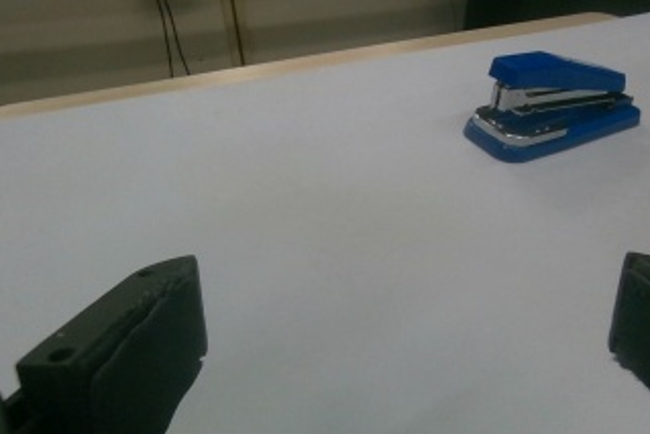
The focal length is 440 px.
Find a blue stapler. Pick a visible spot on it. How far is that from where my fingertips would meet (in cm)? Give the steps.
Where the fingertips would meet: at (400, 274), depth ≈ 11.4 cm
Blue stapler: at (559, 106), depth ≈ 30.2 cm
Ahead = object depth − fingertip depth = 30.2 − 11.4 = 18.8 cm
Right of the fingertips ≈ 12.5 cm
Down from the fingertips ≈ -10.2 cm
Total distance = √(ahead² + right² + down²) = √(18.8² + 12.5² + (-10.2)²) = 24.8 cm
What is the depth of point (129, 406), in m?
0.066
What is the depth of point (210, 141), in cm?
31.2
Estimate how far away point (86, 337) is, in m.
0.062
